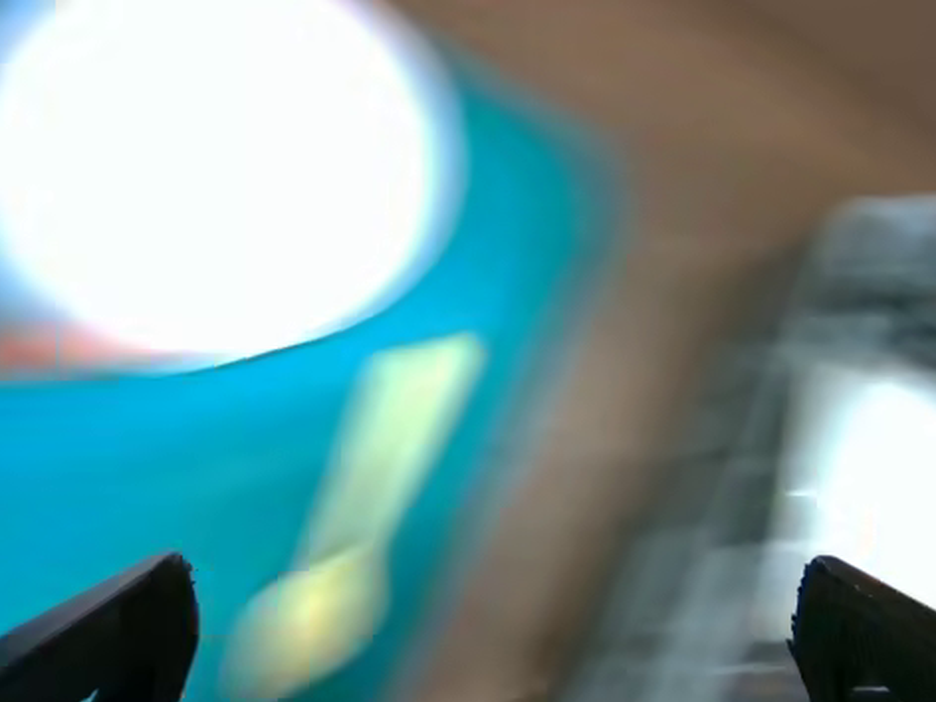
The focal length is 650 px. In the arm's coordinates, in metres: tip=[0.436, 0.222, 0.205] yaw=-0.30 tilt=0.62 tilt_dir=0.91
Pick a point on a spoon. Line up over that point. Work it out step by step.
Spoon: pixel (351, 536)
Going straight down, the gripper lands at: (387, 495)
Error right in the picture ≈ -0.015 m
Error up in the picture ≈ -0.018 m
Picture right, in the arm's axes = (cos(yaw), sin(yaw)) = (cos(-0.30), sin(-0.30)) = (0.955, -0.296)
Picture up, in the arm's axes = (-sin(yaw), cos(yaw)) = (0.296, 0.955)
Move = error right · picture right + error up · picture up = -0.015 · (0.955, -0.296) + (-0.018) · (0.296, 0.955) = (-0.020, -0.013) m
Target = tip + move = (0.436, 0.222) + (-0.020, -0.013) = (0.416, 0.209) m
Length of the move = √((-0.020)² + (-0.013)²) = 0.024 m
Lined up before moving (within 0.02 m)? 0.024 ≥ 0.02, so no
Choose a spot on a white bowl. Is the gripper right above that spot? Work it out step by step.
White bowl: pixel (897, 476)
Going straight down, the gripper lands at: (387, 495)
Error right in the picture ≈ 0.263 m
Error up in the picture ≈ 0.007 m
Picture right, in the arm's axes = (cos(yaw), sin(yaw)) = (cos(-0.30), sin(-0.30)) = (0.955, -0.296)
Picture up, in the arm's axes = (-sin(yaw), cos(yaw)) = (0.296, 0.955)
Move = error right · picture right + error up · picture up = 0.263 · (0.955, -0.296) + 0.007 · (0.296, 0.955) = (0.253, -0.071) m
Target = tip + move = (0.436, 0.222) + (0.253, -0.071) = (0.689, 0.151) m
Length of the move = √(0.253² + (-0.071)²) = 0.263 m
Lined up (within 0.02 m)? 0.263 ≥ 0.02, so no
